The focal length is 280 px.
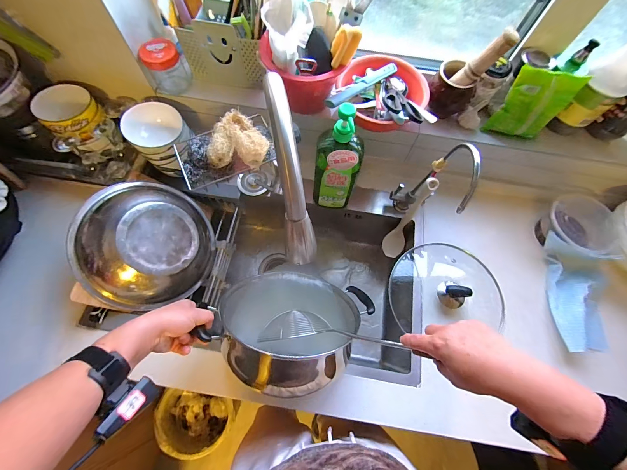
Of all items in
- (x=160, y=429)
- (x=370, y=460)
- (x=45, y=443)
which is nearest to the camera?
(x=45, y=443)

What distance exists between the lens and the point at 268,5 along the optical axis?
45.5cm

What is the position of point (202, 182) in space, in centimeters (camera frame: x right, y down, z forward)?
(-20.4, -9.5, 50.5)

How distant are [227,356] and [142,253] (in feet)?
0.888

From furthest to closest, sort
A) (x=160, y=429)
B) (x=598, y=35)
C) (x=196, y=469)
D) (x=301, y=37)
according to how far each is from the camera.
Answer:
(x=196, y=469) → (x=160, y=429) → (x=598, y=35) → (x=301, y=37)

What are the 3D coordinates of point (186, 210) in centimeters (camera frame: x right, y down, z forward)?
(-29.3, -5.7, 63.7)

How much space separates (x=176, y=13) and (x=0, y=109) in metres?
0.420

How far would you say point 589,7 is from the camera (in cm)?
47.8

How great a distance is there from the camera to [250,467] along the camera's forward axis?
47.4cm

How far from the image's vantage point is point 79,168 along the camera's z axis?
672 millimetres

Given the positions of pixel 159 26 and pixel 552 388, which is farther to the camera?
pixel 159 26

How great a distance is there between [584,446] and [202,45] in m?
0.820

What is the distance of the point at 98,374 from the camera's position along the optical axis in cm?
31.0

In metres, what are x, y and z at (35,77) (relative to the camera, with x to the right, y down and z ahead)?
(-0.585, -0.331, 0.580)

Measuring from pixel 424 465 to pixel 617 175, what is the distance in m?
1.151

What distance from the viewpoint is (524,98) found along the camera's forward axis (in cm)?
55.2

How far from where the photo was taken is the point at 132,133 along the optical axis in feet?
1.957

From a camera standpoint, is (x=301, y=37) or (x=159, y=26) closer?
(x=301, y=37)

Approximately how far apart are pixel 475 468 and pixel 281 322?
1218 millimetres

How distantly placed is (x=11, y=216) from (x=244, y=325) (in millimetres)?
565

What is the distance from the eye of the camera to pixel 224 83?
0.632m

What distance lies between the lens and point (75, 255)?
1.783ft

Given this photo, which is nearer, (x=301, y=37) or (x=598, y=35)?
(x=301, y=37)
